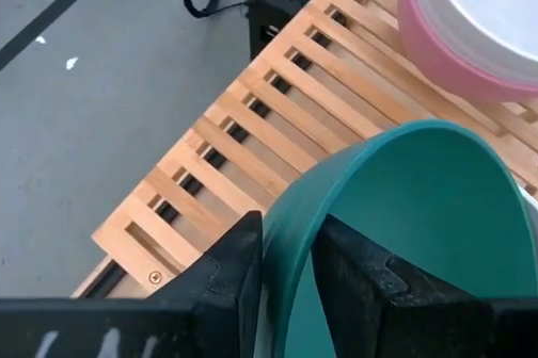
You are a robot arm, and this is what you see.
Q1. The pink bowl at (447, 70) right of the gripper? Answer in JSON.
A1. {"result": true}

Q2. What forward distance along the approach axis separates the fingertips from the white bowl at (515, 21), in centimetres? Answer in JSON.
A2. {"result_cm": 17.4}

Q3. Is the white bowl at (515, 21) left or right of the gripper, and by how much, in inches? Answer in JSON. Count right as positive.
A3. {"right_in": 6.9}

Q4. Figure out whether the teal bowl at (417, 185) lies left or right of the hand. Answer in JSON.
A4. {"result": "right"}

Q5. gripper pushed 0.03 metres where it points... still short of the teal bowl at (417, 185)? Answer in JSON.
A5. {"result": true}

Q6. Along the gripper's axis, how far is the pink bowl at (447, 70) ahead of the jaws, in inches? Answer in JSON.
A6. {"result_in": 5.2}

